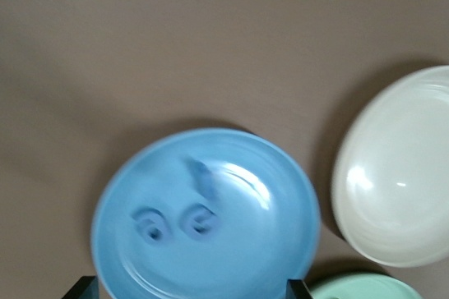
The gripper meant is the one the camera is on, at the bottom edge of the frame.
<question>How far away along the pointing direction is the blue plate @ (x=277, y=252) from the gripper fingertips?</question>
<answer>around 147 mm</answer>
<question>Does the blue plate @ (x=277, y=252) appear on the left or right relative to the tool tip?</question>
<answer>right</answer>
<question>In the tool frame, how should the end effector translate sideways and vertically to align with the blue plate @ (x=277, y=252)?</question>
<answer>right: 73 mm, down: 29 mm</answer>
